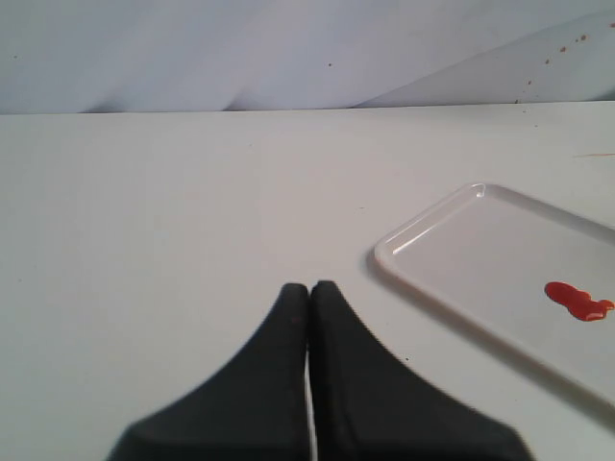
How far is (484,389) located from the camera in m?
0.30

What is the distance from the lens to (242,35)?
2.102ft

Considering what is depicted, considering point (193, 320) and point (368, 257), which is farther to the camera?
point (368, 257)

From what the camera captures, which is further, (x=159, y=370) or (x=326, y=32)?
(x=326, y=32)

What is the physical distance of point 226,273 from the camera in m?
0.41

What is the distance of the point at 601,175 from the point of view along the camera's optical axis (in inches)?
20.87

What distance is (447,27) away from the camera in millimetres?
644

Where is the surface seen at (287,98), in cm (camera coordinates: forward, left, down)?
(70.3, 2.7, -16.5)

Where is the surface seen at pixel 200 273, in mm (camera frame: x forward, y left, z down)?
(407, 91, 55)

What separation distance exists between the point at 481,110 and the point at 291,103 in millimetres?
280

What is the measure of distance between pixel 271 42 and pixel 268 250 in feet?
1.12

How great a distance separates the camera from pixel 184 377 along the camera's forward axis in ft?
1.05

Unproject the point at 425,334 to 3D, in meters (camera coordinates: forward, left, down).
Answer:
(0.344, -0.086, 0.091)

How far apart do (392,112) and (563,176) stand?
10.01 inches

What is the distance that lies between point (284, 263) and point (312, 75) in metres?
0.36

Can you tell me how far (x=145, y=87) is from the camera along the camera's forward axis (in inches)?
27.14

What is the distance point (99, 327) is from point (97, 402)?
6.7cm

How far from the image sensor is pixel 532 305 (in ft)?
1.20

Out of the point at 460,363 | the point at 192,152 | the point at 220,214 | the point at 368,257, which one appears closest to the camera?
the point at 460,363

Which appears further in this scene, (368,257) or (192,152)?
(192,152)

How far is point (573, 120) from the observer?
25.98 inches

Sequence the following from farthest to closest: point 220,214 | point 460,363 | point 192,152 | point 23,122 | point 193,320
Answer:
point 23,122 > point 192,152 > point 220,214 > point 193,320 > point 460,363

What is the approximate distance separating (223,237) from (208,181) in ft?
0.38
